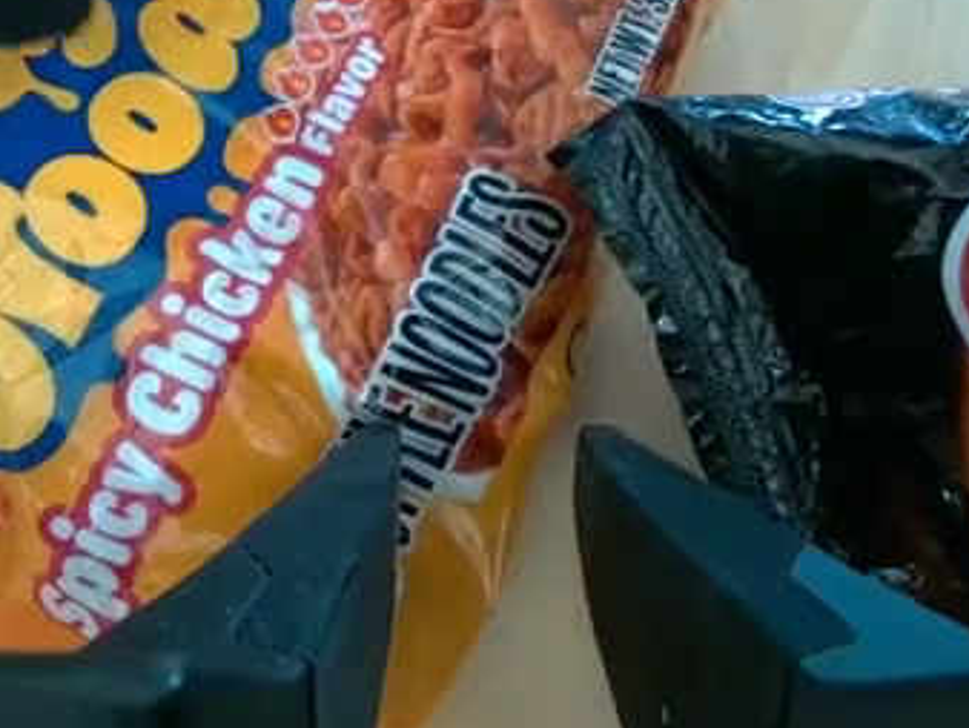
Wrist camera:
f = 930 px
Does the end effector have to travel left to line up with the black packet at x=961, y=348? no
